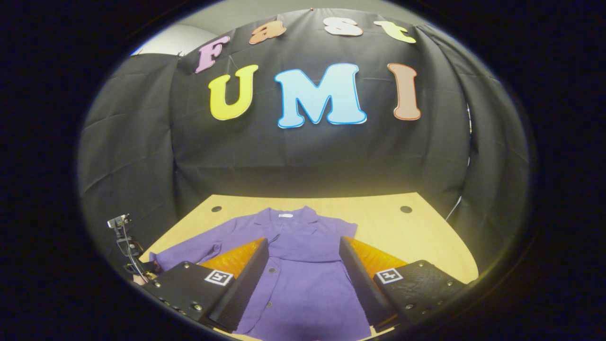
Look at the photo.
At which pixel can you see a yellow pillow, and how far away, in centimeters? Yellow pillow not found.
Depth of the spot at (238,119) from the viewer? In centimeters, please. Round it. 60 centimetres.
Let me check the distance from the spot at (277,241) to the purple garment at (303,265). In centimeters, please. Round it. 11 centimetres.
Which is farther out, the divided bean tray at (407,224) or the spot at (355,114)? Not in the image.
